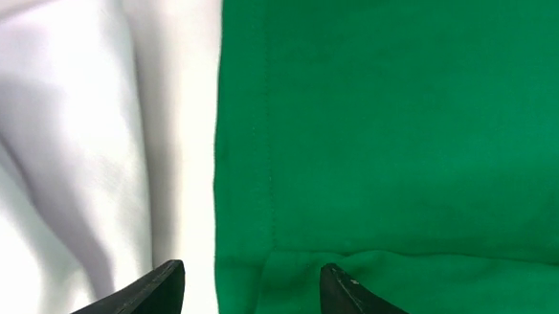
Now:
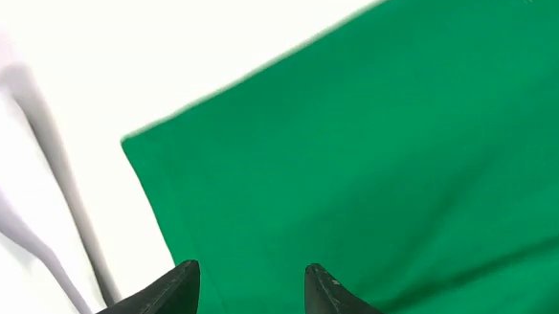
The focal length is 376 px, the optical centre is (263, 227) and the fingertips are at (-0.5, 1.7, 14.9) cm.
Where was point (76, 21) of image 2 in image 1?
out of view
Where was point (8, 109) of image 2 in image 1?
[101, 22]
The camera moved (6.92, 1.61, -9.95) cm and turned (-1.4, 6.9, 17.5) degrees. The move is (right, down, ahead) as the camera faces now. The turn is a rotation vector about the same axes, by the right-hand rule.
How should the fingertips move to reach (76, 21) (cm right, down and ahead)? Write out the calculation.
Match in image 1: out of view, so can't triangulate
Depth ≈ 25.9 cm
Right of the camera ≈ -13.1 cm
Down from the camera ≈ -14.4 cm
From the fingertips = (right, down, depth) - fingertips = (-13.1, -14.4, 25.9) - (-0.5, 1.7, 14.9) = (-12.6, -16.1, 11.0) cm
Would closing now pinch that exact spot? no
